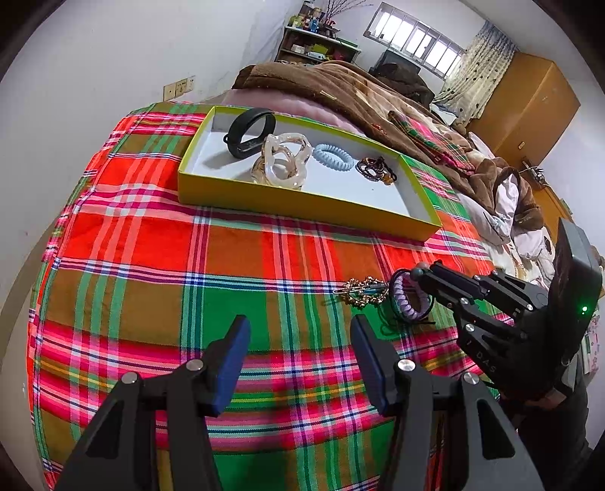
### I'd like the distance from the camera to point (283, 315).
approximately 15.6 cm

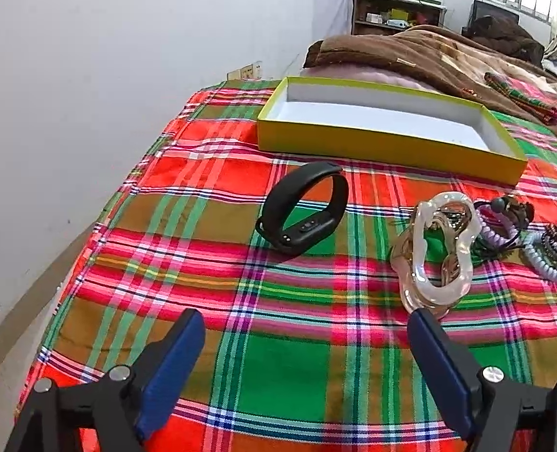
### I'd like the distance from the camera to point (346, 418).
approximately 11.8 cm

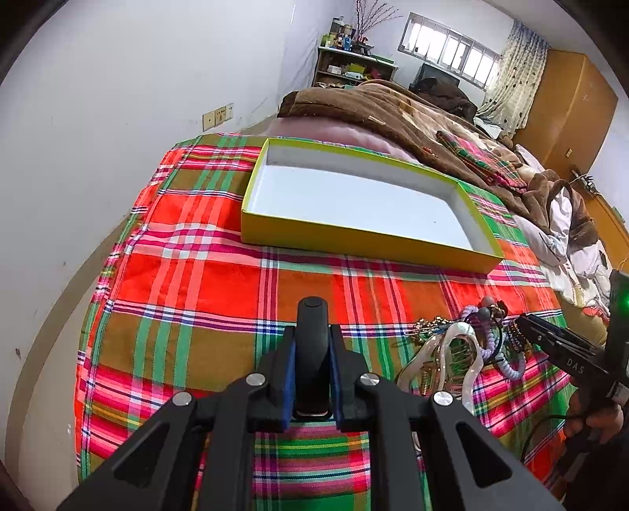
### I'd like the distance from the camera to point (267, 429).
approximately 6.2 cm

